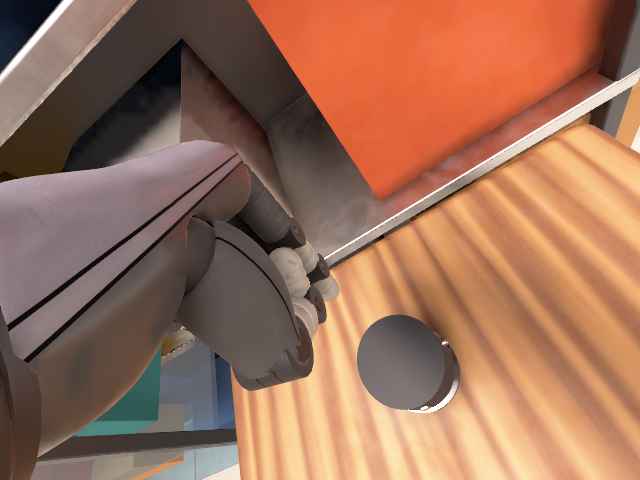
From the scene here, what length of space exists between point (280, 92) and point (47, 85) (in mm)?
679

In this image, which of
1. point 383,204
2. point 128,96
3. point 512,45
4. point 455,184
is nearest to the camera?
point 512,45

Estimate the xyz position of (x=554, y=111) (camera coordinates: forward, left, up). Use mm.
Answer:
(475, -371, 203)

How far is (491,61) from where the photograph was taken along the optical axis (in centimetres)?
41.8

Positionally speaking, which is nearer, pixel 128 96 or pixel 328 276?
pixel 328 276

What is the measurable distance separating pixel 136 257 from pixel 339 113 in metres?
0.40

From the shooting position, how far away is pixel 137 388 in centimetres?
55.0

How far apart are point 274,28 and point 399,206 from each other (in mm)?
339

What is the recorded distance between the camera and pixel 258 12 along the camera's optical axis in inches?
11.97

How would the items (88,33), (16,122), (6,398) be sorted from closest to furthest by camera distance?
(6,398) → (88,33) → (16,122)

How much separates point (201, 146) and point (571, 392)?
322 millimetres

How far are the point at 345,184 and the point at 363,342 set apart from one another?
0.42 meters

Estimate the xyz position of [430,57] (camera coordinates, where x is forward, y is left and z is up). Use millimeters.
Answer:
(389, -143, 236)

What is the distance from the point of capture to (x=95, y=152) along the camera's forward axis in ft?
2.04

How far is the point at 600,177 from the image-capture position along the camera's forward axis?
0.30 meters

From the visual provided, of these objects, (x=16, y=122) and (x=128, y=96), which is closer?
(x=16, y=122)

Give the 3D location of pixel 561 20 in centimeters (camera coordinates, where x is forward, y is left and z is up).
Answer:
(40.1, -32.3, 29.3)

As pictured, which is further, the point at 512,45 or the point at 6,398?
the point at 512,45

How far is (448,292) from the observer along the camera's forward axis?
1.069ft

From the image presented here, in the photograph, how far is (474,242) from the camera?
0.34m

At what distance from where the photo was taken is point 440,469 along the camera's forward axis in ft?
0.87

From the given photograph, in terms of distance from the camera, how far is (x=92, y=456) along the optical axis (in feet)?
1.28

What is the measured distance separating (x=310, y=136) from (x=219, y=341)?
0.76 meters
